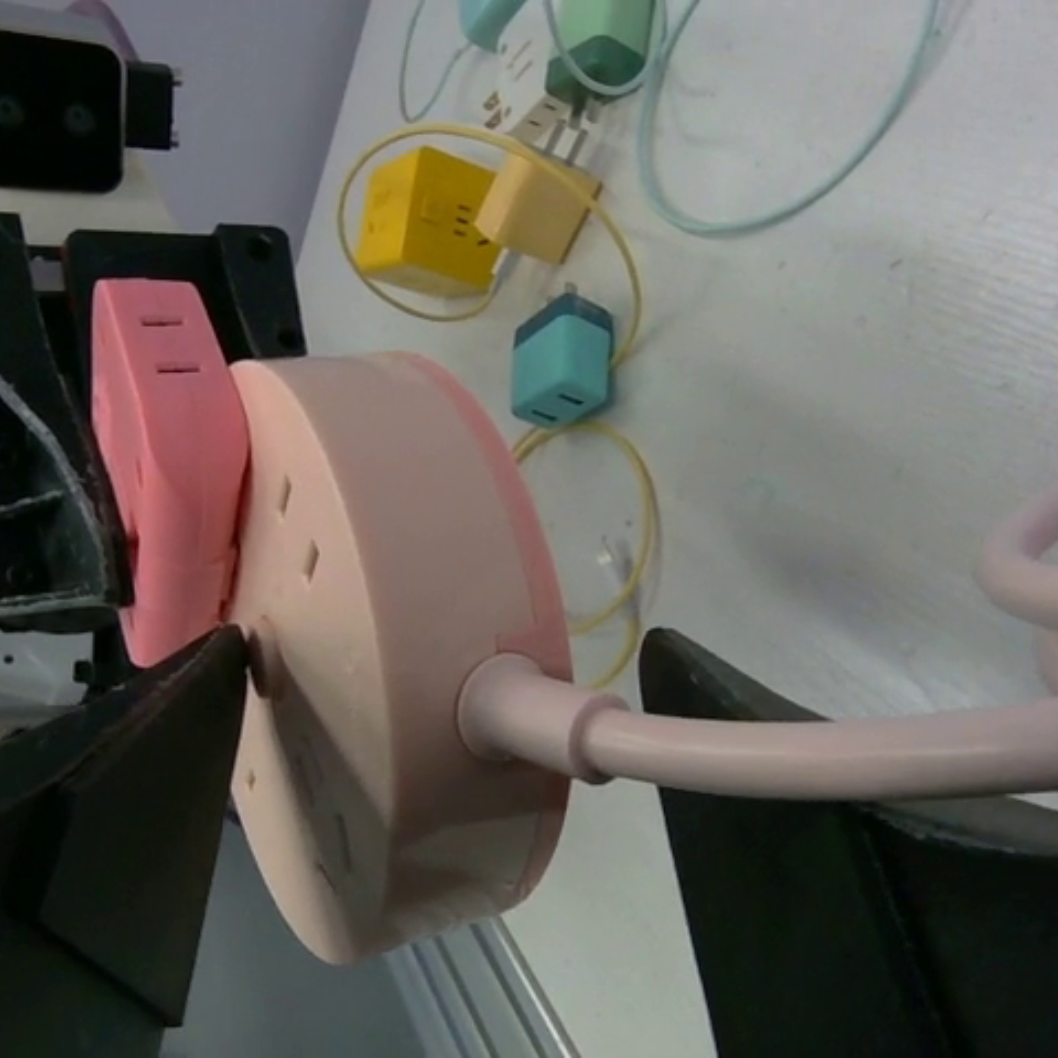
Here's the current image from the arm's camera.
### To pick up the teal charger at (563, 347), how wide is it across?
About 4.4 centimeters across.

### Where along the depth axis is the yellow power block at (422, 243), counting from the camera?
Roughly 43.0 centimeters.

